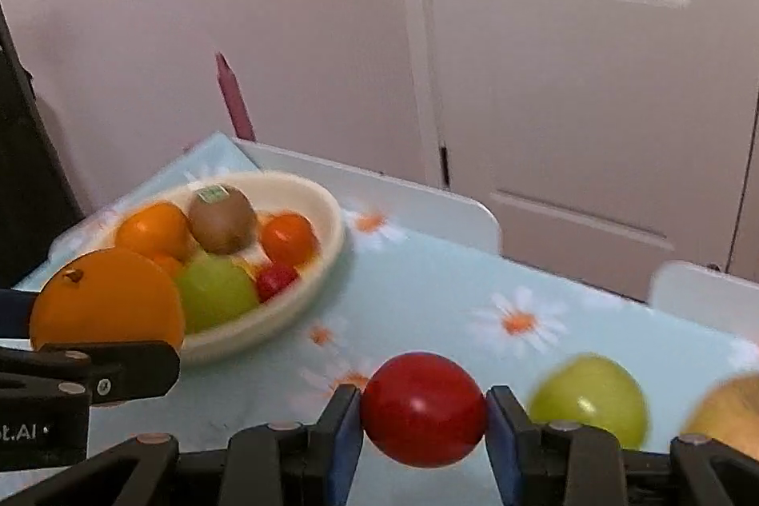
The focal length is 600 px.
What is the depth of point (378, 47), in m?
1.33
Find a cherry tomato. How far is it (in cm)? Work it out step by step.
Pixel: (421, 407)
Edges: (379, 367), (466, 454)
Span in pixels = √((466 − 379)² + (454 − 367)²) = 123 px
Physical span ≈ 2.9 cm
Depth = focal length × physical span ÷ span in pixels = 600 × 2.9 ÷ 123 = 14.1 cm
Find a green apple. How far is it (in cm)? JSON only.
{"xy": [595, 392], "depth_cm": 23.6}
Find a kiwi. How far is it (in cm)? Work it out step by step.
Pixel: (221, 223)
Edges: (190, 230), (253, 209)
Span in pixels = √((253 − 190)² + (230 − 209)²) = 66 px
Physical span ≈ 4.9 cm
Depth = focal length × physical span ÷ span in pixels = 600 × 4.9 ÷ 66 = 44.5 cm
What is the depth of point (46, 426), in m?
0.11
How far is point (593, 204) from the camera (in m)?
1.37
